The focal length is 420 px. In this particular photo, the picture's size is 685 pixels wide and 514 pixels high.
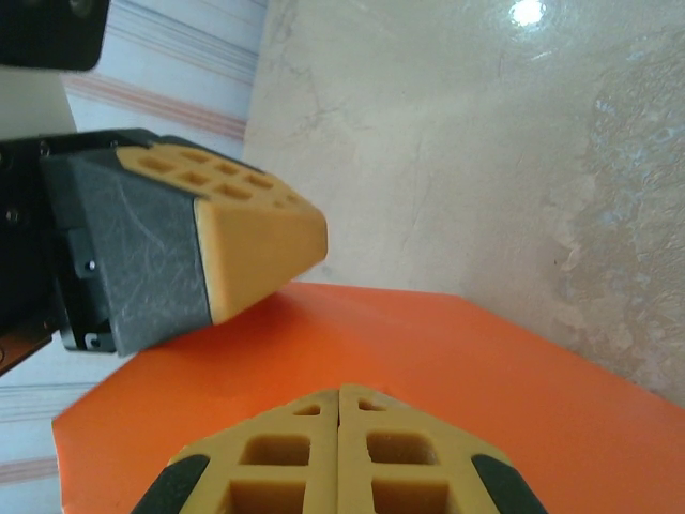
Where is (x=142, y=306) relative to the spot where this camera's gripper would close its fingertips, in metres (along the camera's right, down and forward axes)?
(-0.056, -0.019, 0.023)

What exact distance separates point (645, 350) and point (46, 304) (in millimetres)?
231

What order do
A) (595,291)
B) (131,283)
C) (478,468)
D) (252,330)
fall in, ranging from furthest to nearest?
(595,291) → (252,330) → (131,283) → (478,468)

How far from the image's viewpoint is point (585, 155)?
0.700 ft

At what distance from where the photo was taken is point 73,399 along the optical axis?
0.586 m

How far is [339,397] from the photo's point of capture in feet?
0.277

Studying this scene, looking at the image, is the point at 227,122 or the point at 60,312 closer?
the point at 60,312

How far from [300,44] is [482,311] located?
1.316 feet

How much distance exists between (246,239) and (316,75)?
393 millimetres

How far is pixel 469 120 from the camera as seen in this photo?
10.93 inches

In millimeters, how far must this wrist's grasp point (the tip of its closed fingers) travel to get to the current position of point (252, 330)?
54

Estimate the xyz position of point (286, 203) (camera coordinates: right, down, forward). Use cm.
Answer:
(-1.6, -1.5, 12.9)

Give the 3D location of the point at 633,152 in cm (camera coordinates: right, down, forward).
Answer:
(13.7, -4.8, 19.6)

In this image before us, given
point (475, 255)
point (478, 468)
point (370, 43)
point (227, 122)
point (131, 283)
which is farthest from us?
point (227, 122)

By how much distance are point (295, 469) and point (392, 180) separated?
291 millimetres

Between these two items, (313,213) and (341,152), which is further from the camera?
(341,152)

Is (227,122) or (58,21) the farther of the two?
(227,122)

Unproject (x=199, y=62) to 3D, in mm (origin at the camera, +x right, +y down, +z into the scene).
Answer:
(-201, -274, 600)

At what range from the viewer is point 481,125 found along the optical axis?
26.9cm

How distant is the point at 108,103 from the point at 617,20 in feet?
1.846

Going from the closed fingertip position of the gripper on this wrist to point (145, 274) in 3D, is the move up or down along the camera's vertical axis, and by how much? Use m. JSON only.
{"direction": "up", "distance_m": 0.028}

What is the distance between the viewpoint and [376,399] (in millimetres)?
83

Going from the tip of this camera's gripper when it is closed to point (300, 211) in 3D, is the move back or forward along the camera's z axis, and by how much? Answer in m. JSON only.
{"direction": "forward", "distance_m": 0.032}

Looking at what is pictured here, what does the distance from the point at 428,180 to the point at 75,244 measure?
23.5 cm

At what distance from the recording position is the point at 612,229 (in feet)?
0.654

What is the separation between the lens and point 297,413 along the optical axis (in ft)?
0.258

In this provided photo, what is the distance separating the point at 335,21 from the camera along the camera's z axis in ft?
1.432
